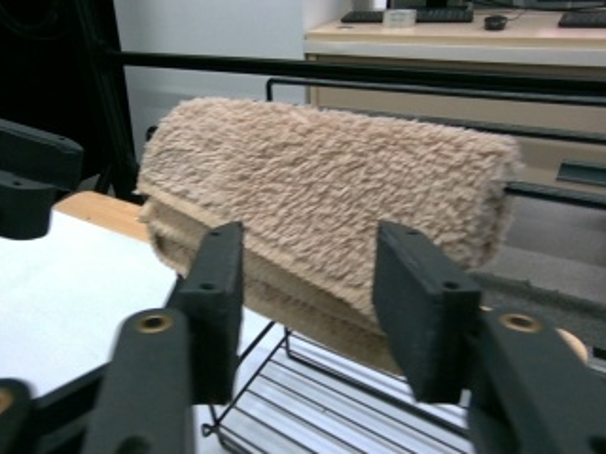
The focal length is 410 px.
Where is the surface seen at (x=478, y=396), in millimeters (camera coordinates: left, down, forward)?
(-29, 28, 70)

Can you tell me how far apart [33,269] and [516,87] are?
0.95 m

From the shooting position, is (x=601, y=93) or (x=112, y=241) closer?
(x=112, y=241)

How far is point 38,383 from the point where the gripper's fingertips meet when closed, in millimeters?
392

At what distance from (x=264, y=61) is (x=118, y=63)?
0.61 m

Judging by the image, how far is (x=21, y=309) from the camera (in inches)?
18.16

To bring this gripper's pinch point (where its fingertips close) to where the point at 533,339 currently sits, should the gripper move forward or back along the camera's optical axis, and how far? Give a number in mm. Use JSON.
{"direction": "back", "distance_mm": 50}

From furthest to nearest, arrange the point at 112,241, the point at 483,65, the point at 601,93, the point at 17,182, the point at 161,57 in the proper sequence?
1. the point at 161,57
2. the point at 483,65
3. the point at 601,93
4. the point at 112,241
5. the point at 17,182

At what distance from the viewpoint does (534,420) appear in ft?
0.17

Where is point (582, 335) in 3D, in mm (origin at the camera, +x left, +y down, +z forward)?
(-783, 307, 1209)

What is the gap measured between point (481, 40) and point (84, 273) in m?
1.16

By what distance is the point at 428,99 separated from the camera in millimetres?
1320

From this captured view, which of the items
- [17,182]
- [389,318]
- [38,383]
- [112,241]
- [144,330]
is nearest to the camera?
[144,330]

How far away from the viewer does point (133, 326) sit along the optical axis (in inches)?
2.55

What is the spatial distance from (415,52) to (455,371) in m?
1.29

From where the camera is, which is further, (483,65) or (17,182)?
(483,65)

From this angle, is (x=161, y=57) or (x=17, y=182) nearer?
(x=17, y=182)

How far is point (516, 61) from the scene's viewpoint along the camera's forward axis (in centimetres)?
112.5

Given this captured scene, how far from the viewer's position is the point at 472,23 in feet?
4.36

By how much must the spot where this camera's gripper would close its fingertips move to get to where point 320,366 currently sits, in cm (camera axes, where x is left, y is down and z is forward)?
(-1.6, 12.6, 28.0)

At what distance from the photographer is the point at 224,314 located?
0.231 feet

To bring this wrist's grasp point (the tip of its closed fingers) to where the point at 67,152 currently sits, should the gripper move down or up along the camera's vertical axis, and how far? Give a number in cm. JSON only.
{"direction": "up", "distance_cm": 4.1}

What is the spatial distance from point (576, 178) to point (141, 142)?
1700mm

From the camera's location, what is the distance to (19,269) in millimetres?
524

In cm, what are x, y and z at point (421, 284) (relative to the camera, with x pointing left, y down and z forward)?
(-2.1, 1.0, 7.4)

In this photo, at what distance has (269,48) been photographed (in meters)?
1.42

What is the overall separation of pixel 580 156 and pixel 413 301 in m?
1.39
